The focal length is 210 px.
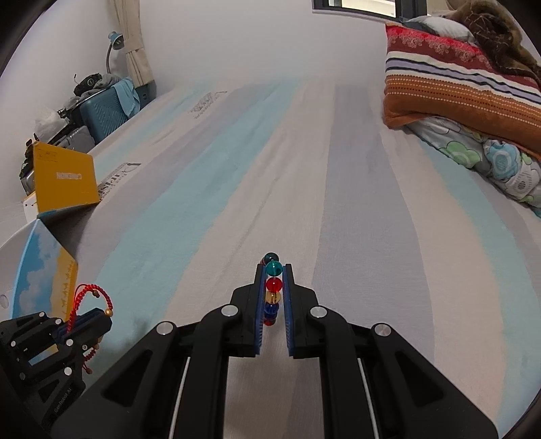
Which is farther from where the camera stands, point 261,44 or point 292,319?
point 261,44

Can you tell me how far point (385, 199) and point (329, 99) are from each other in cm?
55.9

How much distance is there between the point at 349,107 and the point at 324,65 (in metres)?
0.346

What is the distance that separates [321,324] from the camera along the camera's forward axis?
0.233ft

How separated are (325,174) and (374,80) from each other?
2.539 feet

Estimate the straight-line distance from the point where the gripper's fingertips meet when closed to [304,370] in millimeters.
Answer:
105

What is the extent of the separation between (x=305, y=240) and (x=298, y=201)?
0.255ft

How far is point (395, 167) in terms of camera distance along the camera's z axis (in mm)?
390

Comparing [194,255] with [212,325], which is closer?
[212,325]

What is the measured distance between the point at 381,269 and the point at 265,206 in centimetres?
18.6

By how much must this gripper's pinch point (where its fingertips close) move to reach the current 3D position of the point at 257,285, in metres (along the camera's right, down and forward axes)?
(-0.010, -0.005, -0.033)

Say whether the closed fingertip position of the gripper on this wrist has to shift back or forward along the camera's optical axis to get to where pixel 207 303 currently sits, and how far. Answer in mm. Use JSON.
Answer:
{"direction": "forward", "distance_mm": 73}

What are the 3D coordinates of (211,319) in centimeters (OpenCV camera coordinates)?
(-2.5, 3.8, 7.1)

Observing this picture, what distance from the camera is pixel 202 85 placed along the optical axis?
0.898 metres

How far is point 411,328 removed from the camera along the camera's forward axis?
166mm

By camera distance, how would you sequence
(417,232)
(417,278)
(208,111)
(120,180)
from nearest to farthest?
(417,278), (417,232), (120,180), (208,111)

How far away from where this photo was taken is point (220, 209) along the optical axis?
1.023ft

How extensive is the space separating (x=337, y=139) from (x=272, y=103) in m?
0.347

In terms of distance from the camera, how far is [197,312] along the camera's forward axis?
0.195m

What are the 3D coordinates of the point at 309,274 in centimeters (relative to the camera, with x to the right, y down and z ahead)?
(3.7, 6.1, 22.6)

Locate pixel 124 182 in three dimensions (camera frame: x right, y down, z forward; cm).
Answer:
(-37.0, -9.3, 40.3)

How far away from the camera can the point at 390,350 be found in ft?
0.172

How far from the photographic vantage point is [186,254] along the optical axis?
251 mm

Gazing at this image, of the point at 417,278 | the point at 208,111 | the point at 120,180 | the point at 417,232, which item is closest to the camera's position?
the point at 417,278

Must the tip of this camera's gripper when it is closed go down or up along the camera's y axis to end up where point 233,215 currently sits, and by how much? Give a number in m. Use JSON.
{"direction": "up", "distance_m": 0.043}

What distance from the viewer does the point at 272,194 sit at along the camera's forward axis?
0.333 meters

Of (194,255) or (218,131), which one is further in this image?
(218,131)
